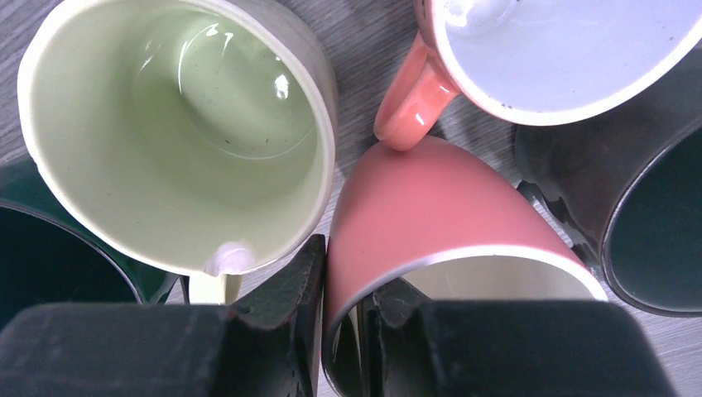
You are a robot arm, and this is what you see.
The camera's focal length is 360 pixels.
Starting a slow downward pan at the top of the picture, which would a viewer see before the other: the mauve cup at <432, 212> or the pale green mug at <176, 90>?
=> The pale green mug.
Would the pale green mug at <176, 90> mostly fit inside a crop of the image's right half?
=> No.
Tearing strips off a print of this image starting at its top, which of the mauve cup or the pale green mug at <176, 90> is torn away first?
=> The pale green mug.
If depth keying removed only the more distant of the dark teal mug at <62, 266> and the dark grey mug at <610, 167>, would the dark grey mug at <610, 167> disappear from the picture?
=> No.
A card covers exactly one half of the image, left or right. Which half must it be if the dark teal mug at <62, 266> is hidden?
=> Left.
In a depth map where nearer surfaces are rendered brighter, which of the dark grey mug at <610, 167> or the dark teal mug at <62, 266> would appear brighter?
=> The dark grey mug.
